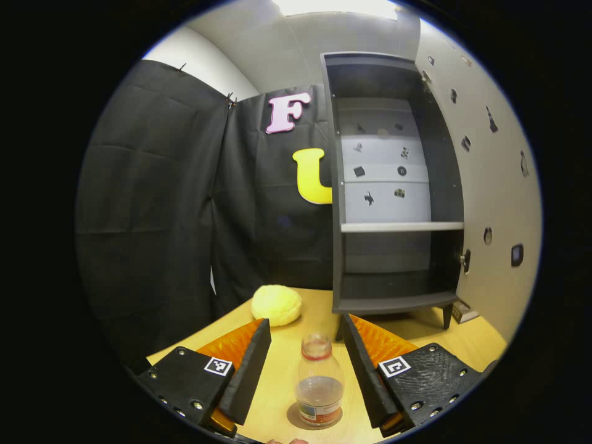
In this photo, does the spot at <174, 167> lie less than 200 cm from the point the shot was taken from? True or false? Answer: True
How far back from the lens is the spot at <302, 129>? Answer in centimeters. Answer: Approx. 98.4 cm
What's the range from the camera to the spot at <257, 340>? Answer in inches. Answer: Approx. 4.4 in
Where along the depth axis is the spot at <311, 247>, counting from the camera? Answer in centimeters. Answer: Approx. 93.8 cm
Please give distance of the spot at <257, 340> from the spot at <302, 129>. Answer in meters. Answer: Approx. 1.108 m
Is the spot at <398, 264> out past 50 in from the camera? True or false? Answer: False
